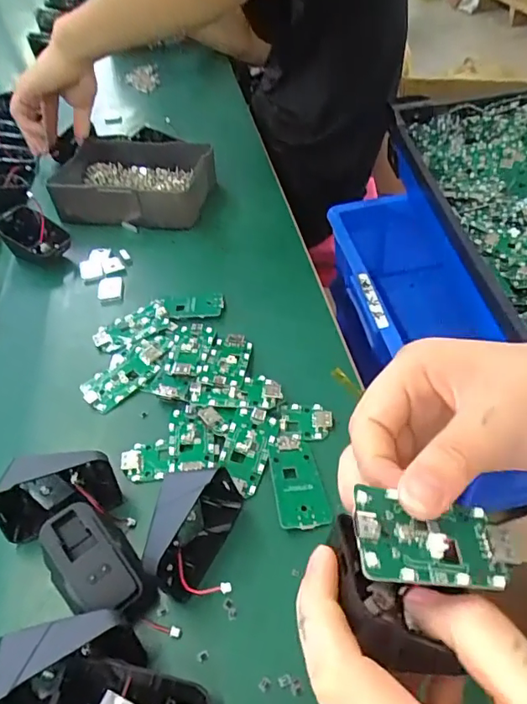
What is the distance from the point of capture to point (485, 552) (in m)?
0.188

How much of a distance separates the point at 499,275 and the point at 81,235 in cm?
45.0

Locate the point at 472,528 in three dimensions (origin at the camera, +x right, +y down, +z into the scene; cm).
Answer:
(7.8, 6.5, 19.3)

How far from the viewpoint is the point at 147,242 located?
0.541 meters

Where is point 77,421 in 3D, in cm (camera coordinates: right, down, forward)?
(-13.6, 5.1, 38.2)

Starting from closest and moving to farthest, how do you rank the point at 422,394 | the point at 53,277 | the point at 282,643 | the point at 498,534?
the point at 498,534 < the point at 422,394 < the point at 282,643 < the point at 53,277

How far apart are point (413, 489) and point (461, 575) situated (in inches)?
1.26

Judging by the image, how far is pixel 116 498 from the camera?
332 millimetres

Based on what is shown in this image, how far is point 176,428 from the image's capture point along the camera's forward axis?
366 mm

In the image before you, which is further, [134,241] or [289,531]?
[134,241]

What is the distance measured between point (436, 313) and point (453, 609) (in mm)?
702

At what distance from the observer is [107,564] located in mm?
280

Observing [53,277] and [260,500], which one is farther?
[53,277]

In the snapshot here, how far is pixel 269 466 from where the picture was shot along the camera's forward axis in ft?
1.108

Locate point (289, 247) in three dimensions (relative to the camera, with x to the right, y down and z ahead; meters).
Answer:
(0.026, -0.108, 0.537)

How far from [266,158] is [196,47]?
18.15 inches

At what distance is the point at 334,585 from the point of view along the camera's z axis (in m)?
0.175

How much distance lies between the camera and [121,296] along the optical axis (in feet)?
1.570

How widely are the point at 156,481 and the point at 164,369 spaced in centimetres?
9.3

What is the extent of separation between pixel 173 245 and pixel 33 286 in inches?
5.67

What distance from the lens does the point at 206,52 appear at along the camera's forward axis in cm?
95.0

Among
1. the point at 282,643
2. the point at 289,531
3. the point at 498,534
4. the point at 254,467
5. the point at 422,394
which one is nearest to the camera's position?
the point at 498,534

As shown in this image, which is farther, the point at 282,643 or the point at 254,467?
the point at 254,467
